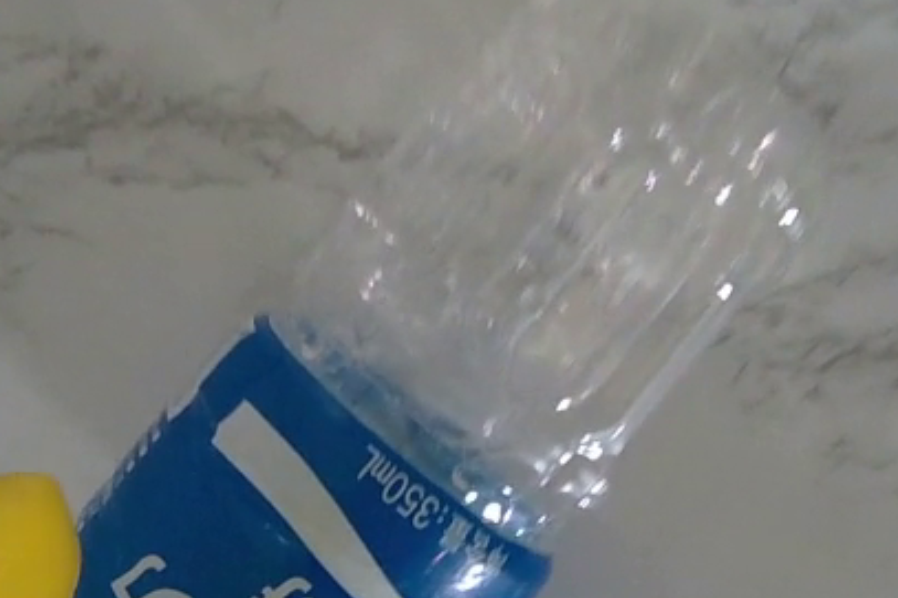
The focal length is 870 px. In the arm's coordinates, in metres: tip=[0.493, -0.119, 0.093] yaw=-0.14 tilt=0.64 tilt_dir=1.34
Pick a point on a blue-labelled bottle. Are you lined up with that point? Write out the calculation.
Blue-labelled bottle: pixel (460, 484)
Going straight down, the gripper lands at: (498, 499)
Gap right in the image: about -0.005 m
Gap up in the image: about 0.002 m
Image right, in the arm's axes = (cos(yaw), sin(yaw)) = (cos(-0.14), sin(-0.14)) = (0.990, -0.140)
Image up, in the arm's axes = (-sin(yaw), cos(yaw)) = (0.140, 0.990)
Move = gap right * image right + gap up * image up = -0.005 * (0.990, -0.140) + 0.002 * (0.140, 0.990) = (-0.005, 0.003) m
Target = tip + move = (0.493, -0.119) + (-0.005, 0.003) = (0.488, -0.116) m
Distance to move = sqrt((-0.005)^2 + 0.003^2) = 0.006 m
Lined up (within 0.02 m)? 0.006 < 0.02, so yes
